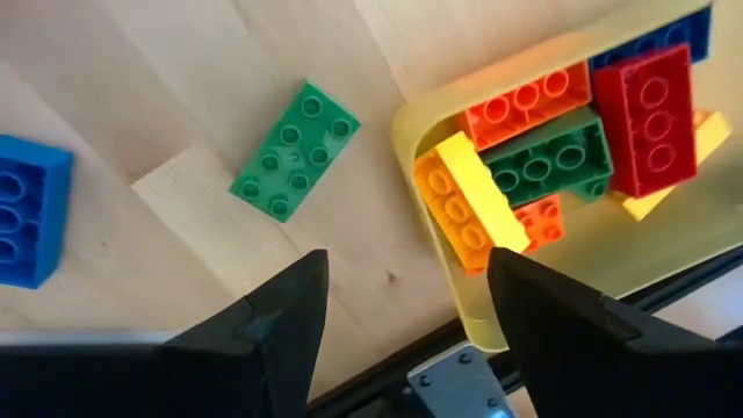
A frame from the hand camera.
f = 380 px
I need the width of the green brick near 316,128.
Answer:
About 3.1cm across.
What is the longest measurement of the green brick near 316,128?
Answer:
It's about 6.3cm long.
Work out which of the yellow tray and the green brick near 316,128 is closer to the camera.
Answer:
the green brick
